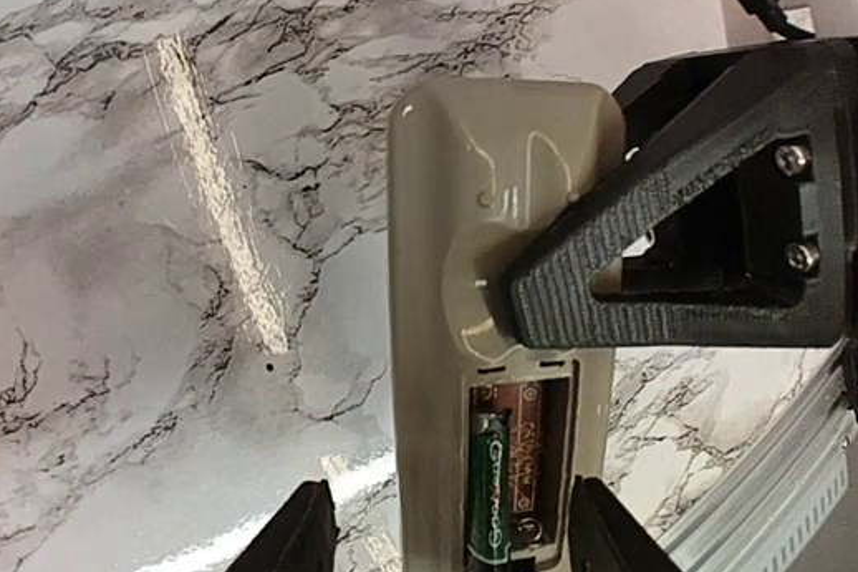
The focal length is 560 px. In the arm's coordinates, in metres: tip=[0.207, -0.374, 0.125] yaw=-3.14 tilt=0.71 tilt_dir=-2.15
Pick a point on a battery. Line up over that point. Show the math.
Battery: pixel (489, 536)
Going straight down, the gripper lands at: (417, 483)
Offset right in the picture ≈ 0.014 m
Offset up in the picture ≈ -0.014 m
Picture right, in the arm's axes = (cos(yaw), sin(yaw)) = (cos(-3.14), sin(-3.14)) = (-1.000, -0.002)
Picture up, in the arm's axes = (-sin(yaw), cos(yaw)) = (0.002, -1.000)
Move = offset right * picture right + offset up * picture up = 0.014 * (-1.000, -0.002) + (-0.014) * (0.002, -1.000) = (-0.014, 0.014) m
New position = tip + move = (0.207, -0.374) + (-0.014, 0.014) = (0.193, -0.360) m
Length of the move = sqrt((-0.014)^2 + 0.014^2) = 0.01980 m
Already lined up (within 0.02 m)? 0.01980 < 0.02, so yes
